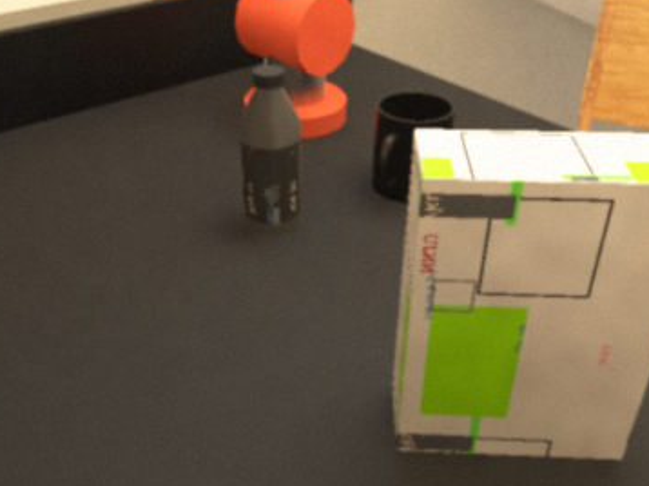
[request] the box located at (539,287) or the mug located at (403,135) nearer to camera
[1] the box [2] the mug
[reply] [1] the box
[request] does pixel (274,274) exceed 30 cm in distance from the camera
[1] Yes [2] No
[reply] [1] Yes
[request] What is the Euclidean distance between the mug located at (403,135) and the box located at (539,287)?
[1] 15.7 cm [2] 36.5 cm [3] 23.9 cm [4] 10.3 cm
[reply] [2] 36.5 cm
[request] is the camera less than 45 cm away from pixel (261,102)
[1] No [2] Yes
[reply] [1] No
[request] Checking: how far is the bottle located at (271,156) from my camera right now?
[1] 146.4 cm [2] 73.1 cm
[reply] [2] 73.1 cm
[request] Estimate, in the real 3D scene, the distance from pixel (474,122) to the bottle located at (271,156).
[1] 80.1 cm [2] 39.2 cm
[reply] [2] 39.2 cm
[request] What is the depth value of pixel (474,122)?
[1] 49.1 cm [2] 102.3 cm
[reply] [2] 102.3 cm
[request] What's the camera depth reading for pixel (646,412)?
[1] 29.7 cm [2] 58.4 cm [3] 15.1 cm
[reply] [2] 58.4 cm
